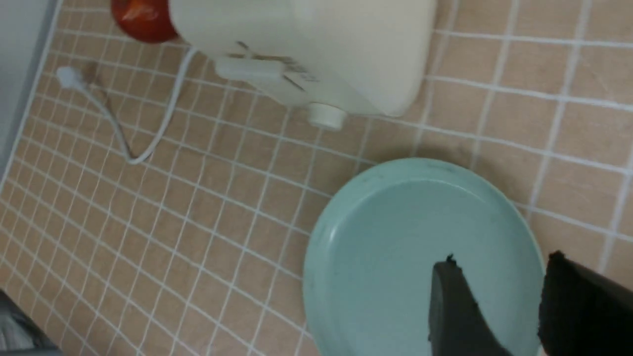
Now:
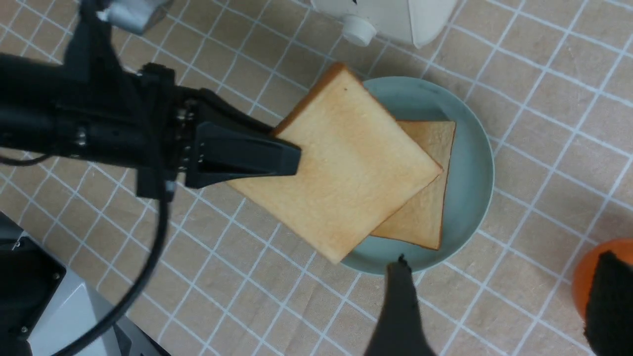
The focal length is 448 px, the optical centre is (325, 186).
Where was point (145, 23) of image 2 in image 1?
moved
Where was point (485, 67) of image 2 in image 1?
[486, 116]
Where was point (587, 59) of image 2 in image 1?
[616, 72]
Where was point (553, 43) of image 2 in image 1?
[563, 63]
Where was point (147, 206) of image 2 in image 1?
[175, 344]
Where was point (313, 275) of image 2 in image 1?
out of view
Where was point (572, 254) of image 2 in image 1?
out of view
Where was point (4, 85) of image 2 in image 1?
moved
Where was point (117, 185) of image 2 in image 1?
[149, 325]
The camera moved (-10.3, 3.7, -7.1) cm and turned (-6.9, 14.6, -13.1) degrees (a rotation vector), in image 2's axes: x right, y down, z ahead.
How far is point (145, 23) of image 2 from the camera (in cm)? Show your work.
Match in image 1: it moved, so can't triangulate
Depth ≈ 29.4 cm
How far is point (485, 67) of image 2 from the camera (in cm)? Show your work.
Match in image 1: (486, 116)
Lens distortion: small
Without the rotation = (486, 116) rotated by (6.9, -14.6, 13.1) degrees = (385, 90)
Disparity in x = 385 - 485 = -100 px
Pixels from centre = 385 - 325 = 60 px
Depth = (focal length · move right - pixels from centre · move ahead) / disparity = (448 · (-10.3) - 60 · (-7.1)) / (-100) = (-4614.4 - (-426)) / (-100) = -4188.4 / (-100) = 41.9 cm
